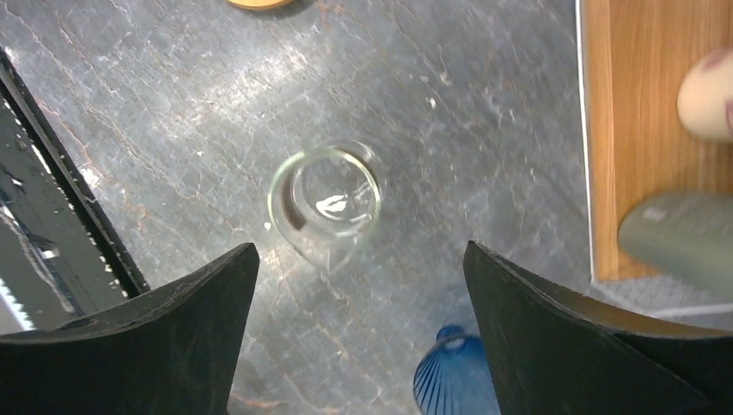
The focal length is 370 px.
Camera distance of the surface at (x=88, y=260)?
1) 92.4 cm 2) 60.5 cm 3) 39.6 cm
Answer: 3)
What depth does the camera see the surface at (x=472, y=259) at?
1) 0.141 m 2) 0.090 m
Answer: 1)
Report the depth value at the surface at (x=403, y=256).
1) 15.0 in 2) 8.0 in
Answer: 1)
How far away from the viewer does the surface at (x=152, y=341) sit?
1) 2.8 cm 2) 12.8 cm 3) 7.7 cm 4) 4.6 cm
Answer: 3)
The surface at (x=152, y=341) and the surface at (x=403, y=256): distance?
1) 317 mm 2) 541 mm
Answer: 1)
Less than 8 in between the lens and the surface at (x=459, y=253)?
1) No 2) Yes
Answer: 1)
